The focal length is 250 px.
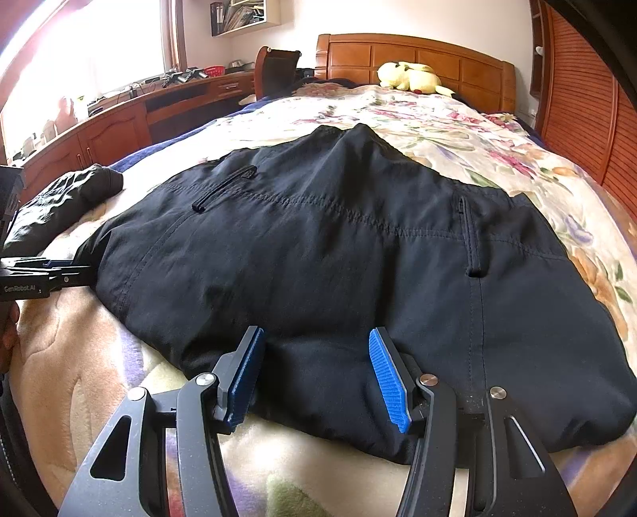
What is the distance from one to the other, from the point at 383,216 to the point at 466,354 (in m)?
0.108

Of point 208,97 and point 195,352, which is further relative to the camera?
point 208,97

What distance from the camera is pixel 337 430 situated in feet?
0.331

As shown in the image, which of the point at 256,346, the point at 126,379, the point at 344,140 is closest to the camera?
the point at 256,346

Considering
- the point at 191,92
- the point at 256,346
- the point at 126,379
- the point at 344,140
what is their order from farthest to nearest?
the point at 191,92 → the point at 344,140 → the point at 126,379 → the point at 256,346

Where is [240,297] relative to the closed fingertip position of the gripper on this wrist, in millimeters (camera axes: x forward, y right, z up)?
(4, -44, 22)

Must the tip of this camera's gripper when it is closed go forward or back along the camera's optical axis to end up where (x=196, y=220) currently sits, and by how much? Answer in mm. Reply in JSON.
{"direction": "forward", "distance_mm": 36}

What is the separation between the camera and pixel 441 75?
1053 mm

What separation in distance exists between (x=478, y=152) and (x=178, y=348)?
0.656 meters

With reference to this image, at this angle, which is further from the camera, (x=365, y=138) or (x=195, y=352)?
(x=365, y=138)

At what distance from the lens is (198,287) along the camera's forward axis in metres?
0.134

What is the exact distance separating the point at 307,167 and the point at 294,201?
0.058m

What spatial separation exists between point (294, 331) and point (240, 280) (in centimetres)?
4.2

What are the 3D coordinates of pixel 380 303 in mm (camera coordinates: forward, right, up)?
(137, 35, -17)

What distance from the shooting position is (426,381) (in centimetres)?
7.3

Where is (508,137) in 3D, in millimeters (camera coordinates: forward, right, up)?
(613, 695, 492)

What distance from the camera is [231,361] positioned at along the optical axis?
0.085 metres

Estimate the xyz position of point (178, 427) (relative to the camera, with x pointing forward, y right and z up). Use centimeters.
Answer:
(5.1, -3.8, -4.3)

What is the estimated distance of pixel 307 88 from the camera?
1.181m

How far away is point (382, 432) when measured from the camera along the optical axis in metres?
0.097

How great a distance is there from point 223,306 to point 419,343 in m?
0.107

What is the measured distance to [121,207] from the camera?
0.302 m

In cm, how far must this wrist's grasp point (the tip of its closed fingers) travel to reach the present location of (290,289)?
3.3

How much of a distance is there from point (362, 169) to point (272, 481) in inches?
9.13

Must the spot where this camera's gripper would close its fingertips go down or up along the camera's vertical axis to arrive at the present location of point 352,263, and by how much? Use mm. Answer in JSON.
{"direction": "up", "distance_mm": 42}

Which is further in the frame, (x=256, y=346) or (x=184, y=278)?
(x=184, y=278)

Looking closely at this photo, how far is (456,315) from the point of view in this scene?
12.4 cm
